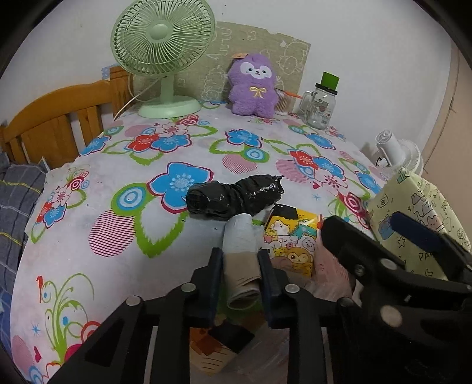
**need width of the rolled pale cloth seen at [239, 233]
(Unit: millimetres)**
Roughly 22 millimetres.

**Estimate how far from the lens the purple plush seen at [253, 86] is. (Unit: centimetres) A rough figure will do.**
Roughly 40 centimetres.

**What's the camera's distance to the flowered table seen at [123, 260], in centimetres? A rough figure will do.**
Roughly 14 centimetres.

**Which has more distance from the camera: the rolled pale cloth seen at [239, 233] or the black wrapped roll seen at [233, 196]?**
The black wrapped roll.

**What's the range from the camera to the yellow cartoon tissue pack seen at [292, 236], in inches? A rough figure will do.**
Roughly 6 inches.

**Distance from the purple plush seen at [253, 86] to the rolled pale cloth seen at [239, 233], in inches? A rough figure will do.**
Roughly 17 inches.

